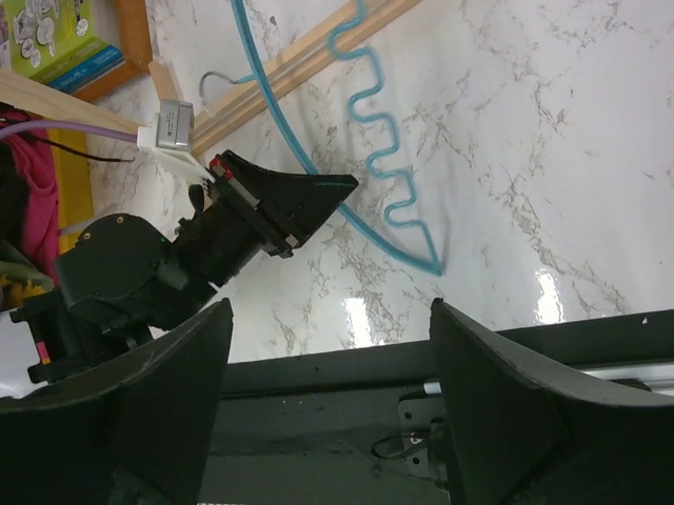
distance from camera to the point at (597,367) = 32.8 cm.
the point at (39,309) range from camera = 29.3 cm.
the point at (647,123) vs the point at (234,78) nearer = The point at (647,123).
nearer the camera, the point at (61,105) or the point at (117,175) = The point at (61,105).
